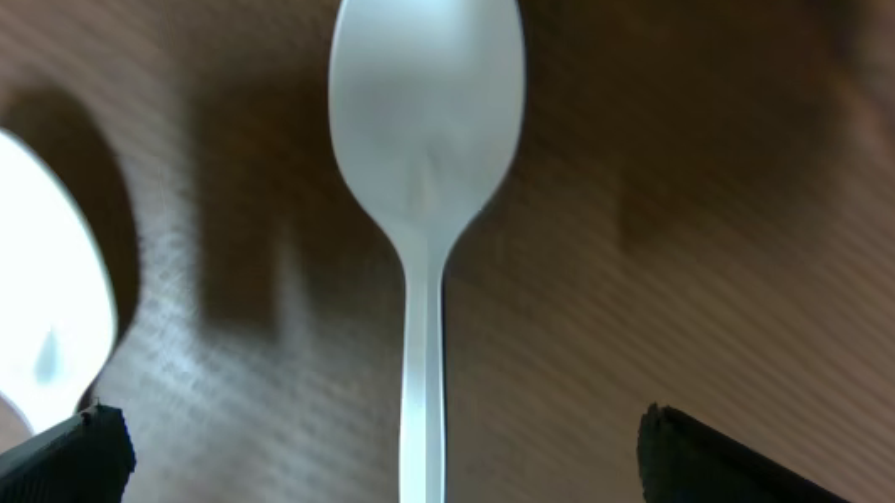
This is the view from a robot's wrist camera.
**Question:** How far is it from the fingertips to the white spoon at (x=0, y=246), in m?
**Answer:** Around 0.091 m.

